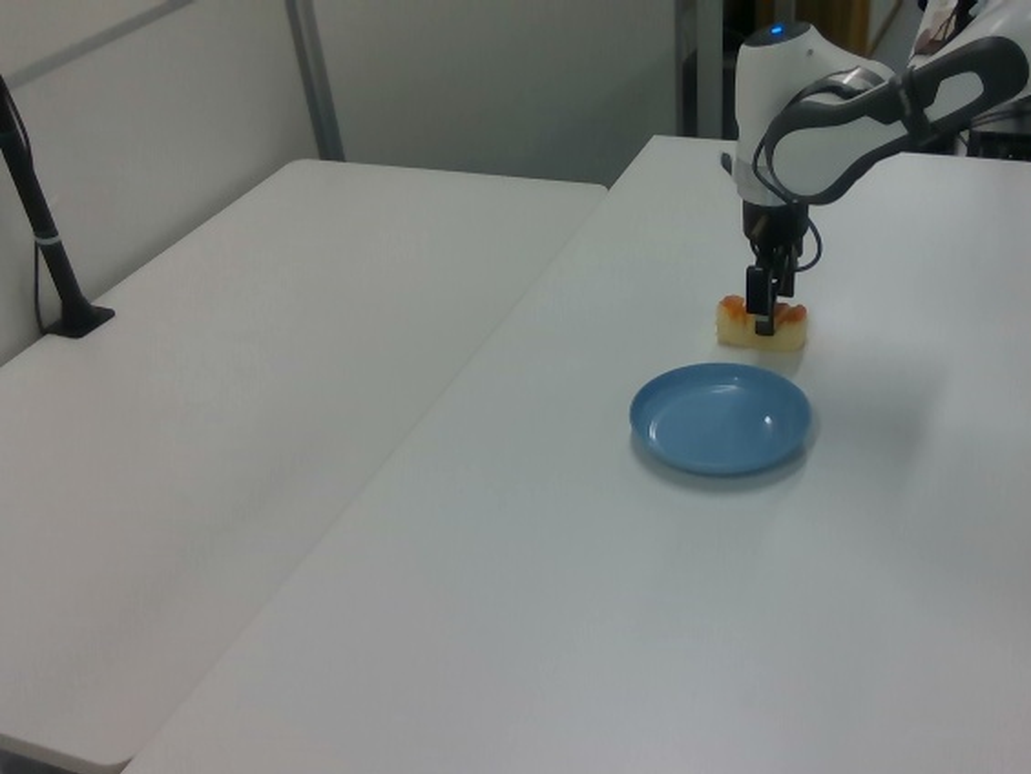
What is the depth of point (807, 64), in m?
1.130
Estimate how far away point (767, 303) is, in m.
1.280
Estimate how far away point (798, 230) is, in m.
1.262
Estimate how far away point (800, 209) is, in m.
1.247
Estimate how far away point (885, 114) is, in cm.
101.7
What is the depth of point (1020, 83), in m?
0.963
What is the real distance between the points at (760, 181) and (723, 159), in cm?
9.5
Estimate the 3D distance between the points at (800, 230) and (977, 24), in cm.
33.1
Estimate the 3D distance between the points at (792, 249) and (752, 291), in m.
0.082
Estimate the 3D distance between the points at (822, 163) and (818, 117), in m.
0.042
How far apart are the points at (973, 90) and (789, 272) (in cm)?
42.3
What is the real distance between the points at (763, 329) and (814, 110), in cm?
32.5
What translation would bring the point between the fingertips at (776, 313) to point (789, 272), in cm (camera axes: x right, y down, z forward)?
1.6, -5.0, 0.4
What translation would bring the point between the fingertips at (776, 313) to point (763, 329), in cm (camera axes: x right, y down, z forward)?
-2.3, 2.4, -4.2
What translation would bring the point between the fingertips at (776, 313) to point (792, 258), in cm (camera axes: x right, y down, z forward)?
1.4, -6.2, -3.4
